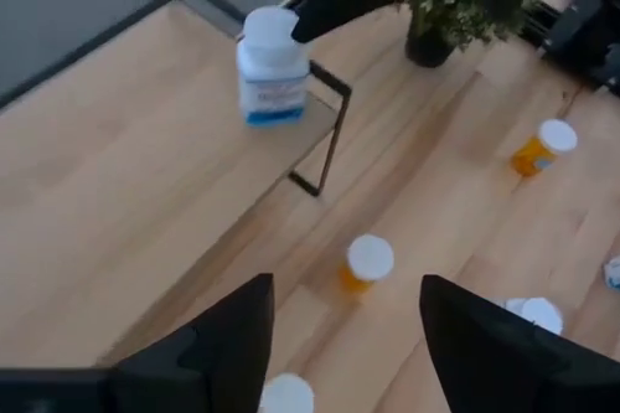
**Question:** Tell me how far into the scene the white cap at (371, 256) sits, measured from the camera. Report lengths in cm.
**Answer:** approx. 38.3 centimetres

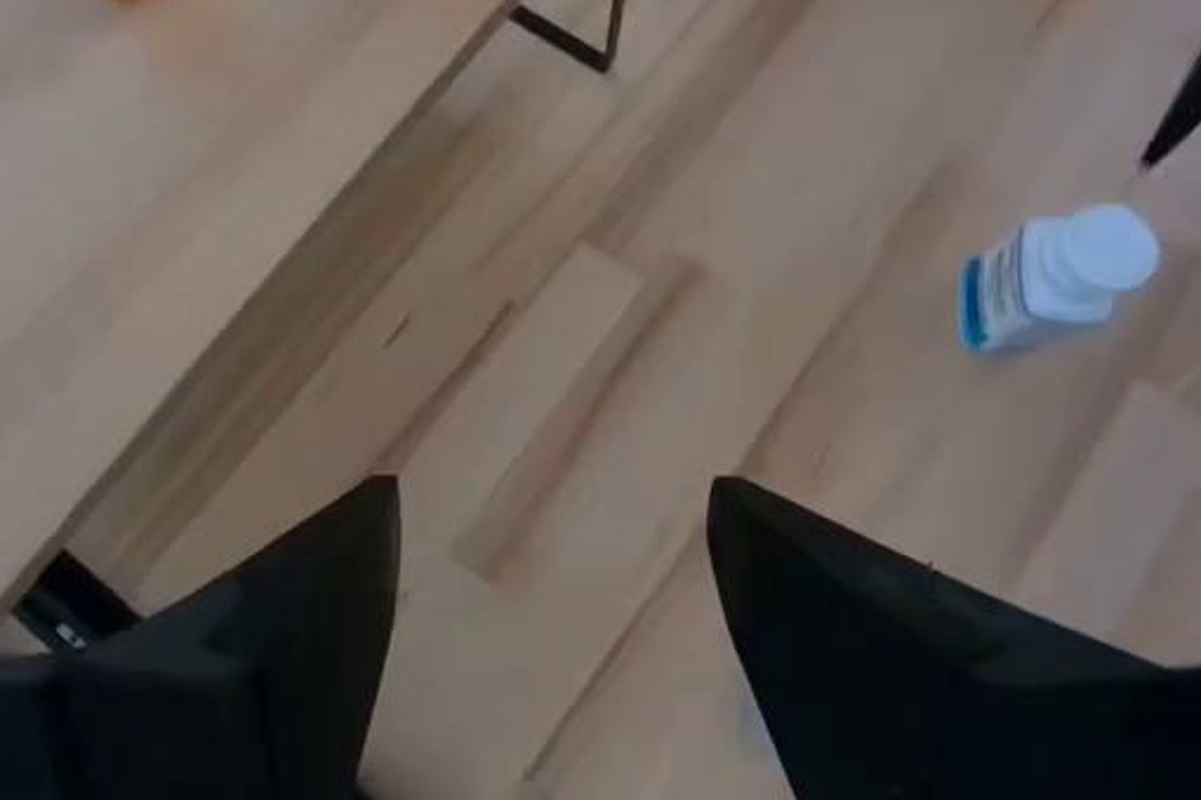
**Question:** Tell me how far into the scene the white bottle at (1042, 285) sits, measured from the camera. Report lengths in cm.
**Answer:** approx. 33.3 centimetres

